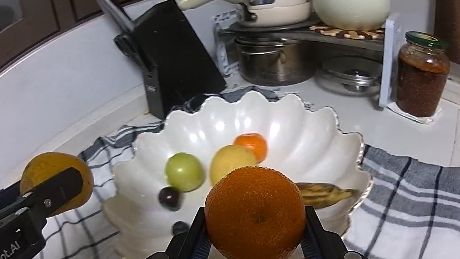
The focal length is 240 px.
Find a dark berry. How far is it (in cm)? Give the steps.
Pixel: (169, 196)
Edge pixels: (158, 193), (181, 204)
Size in the image = √((181 − 158)² + (204 − 193)²) = 25 px
Real size ≈ 2.9 cm
Depth = focal length × real size / size in the image = 240 × 2.9 / 25 = 27.8 cm
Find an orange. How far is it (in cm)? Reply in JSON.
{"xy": [254, 216], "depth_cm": 9.1}
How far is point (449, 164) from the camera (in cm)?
27.4
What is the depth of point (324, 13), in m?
0.395
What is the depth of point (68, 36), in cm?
33.2
